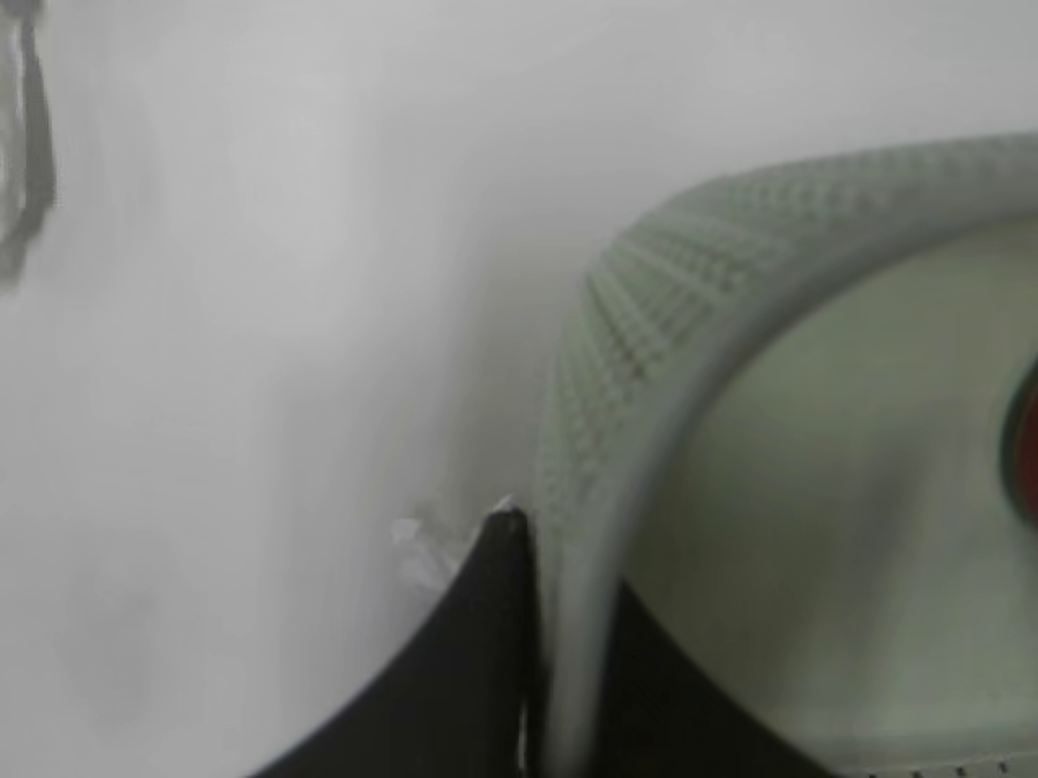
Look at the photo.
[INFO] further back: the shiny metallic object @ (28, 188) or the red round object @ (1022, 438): shiny metallic object
